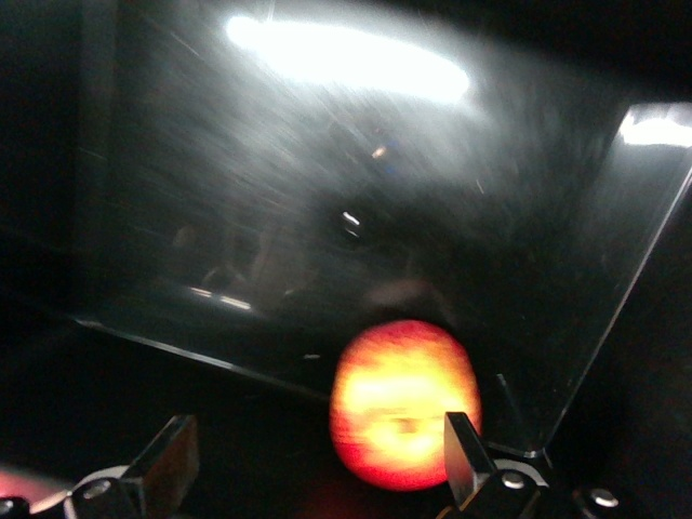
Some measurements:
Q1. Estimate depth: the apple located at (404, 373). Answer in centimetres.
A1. Looks like 19.6 cm.

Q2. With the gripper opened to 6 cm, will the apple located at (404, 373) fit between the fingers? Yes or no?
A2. no

